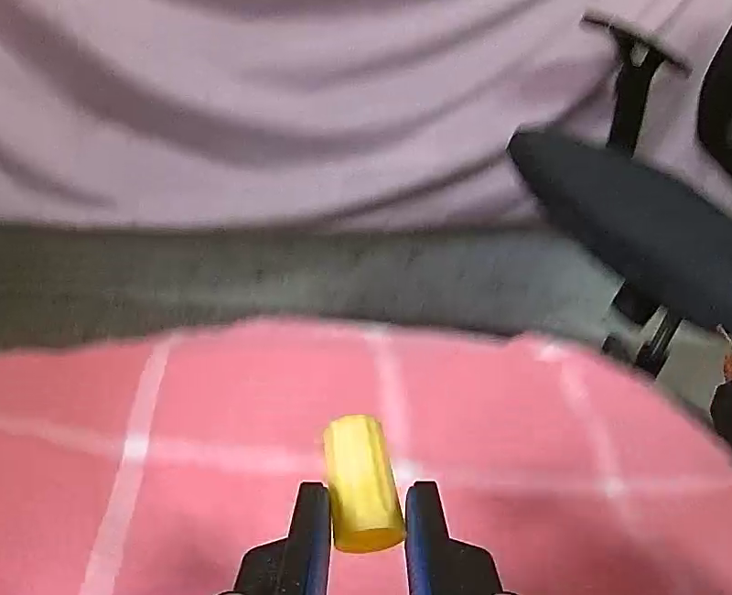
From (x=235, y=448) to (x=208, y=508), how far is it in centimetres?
3.2

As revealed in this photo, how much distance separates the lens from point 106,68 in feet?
2.540

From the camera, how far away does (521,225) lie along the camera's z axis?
3.755 ft

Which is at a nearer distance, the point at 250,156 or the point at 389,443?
the point at 389,443

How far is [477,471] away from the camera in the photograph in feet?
0.728

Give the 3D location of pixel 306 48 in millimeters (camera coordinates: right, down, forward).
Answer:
(-92, -400, 834)

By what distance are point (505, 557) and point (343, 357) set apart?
0.120m

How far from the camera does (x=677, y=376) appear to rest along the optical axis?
126.7 cm

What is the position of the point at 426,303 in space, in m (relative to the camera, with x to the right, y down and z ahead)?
(0.131, 0.012, 1.213)

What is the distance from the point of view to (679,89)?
92.2 cm

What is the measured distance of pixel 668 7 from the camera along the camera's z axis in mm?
845

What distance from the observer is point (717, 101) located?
2.685ft

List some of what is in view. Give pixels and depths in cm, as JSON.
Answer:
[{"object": "pink checked tablecloth", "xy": [176, 473], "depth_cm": 18.8}, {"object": "yellow foam cylinder", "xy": [360, 496], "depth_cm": 11.1}]

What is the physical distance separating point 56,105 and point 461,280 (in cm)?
86.5

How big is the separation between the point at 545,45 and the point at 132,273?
899 millimetres

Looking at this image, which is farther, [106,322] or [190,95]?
[106,322]

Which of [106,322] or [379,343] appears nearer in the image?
[379,343]

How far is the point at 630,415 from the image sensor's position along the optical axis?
0.277 metres
